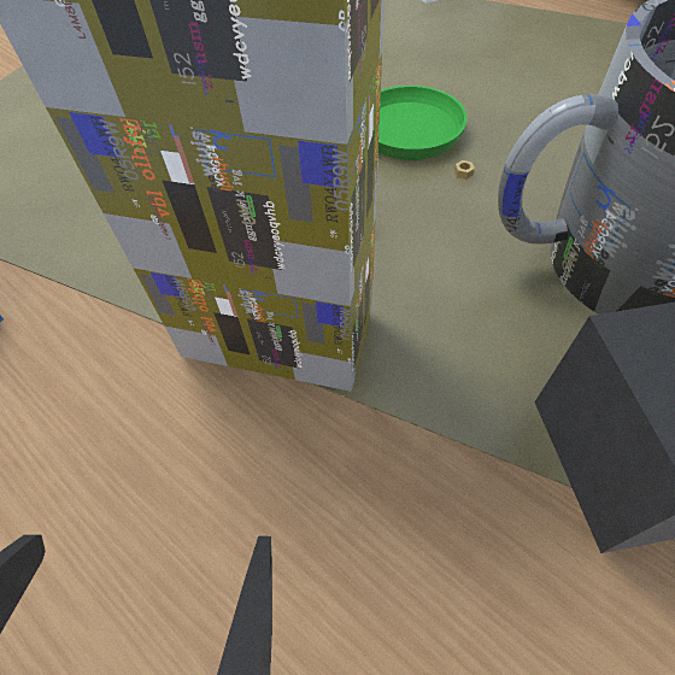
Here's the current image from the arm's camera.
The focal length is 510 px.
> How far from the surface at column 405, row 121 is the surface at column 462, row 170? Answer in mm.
59
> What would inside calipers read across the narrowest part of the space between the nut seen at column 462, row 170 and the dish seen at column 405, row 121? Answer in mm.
12
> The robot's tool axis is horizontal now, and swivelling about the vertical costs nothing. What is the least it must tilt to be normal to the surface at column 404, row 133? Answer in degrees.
90
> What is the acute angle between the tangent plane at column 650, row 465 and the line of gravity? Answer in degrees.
0
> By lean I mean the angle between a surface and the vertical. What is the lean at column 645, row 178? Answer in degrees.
1
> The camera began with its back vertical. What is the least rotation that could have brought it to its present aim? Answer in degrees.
56
